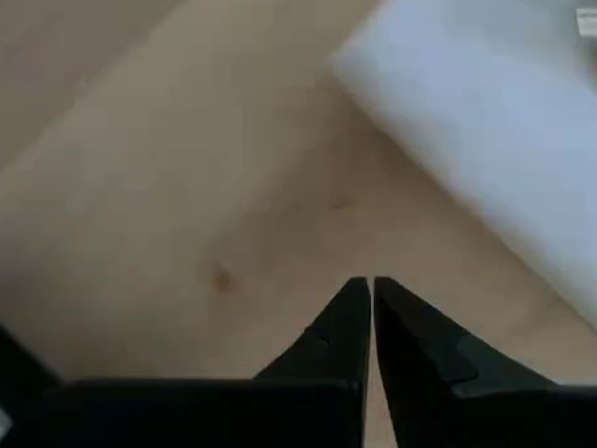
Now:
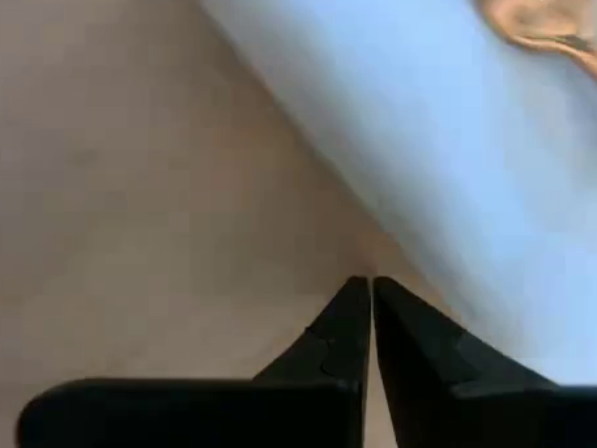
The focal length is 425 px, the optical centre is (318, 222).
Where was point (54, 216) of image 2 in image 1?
[320, 257]
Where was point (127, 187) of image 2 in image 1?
[374, 234]
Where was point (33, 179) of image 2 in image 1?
[308, 230]
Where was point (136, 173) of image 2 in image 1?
[382, 223]
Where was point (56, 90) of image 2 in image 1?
[332, 165]
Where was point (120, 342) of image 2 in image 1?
hidden
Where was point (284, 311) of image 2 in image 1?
[490, 334]
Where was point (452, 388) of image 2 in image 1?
on the gripper
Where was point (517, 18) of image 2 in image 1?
out of view
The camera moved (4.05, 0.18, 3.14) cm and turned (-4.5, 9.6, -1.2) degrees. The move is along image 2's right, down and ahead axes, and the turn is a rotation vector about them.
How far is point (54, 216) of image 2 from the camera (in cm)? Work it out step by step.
Same point in image 1: (320, 257)
Lens distortion: small
Corrected for the turn = (320, 257) rotated by (4.5, -9.6, 1.2) degrees = (248, 223)
Disparity in x = 248 - 54 = 194 px
Pixels from centre = 248 - 318 = -70 px
Depth = (focal length × move right - pixels from centre × move ahead) / disparity = (425 × 4.05 - (-70) × 3.14) / 194 = (1721.25 - (-219.8)) / 194 = 1941.05 / 194 = 10.0 cm
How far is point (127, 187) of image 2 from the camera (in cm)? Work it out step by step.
Same point in image 1: (374, 234)
Lens distortion: small
Corrected for the turn = (374, 234) rotated by (4.5, -9.6, 1.2) degrees = (303, 201)
Disparity in x = 303 - 127 = 176 px
Pixels from centre = 303 - 318 = -15 px
Depth = (focal length × move right - pixels from centre × move ahead) / disparity = (425 × 4.05 - (-15) × 3.14) / 176 = (1721.25 - (-47.1)) / 176 = 1768.35 / 176 = 10.0 cm
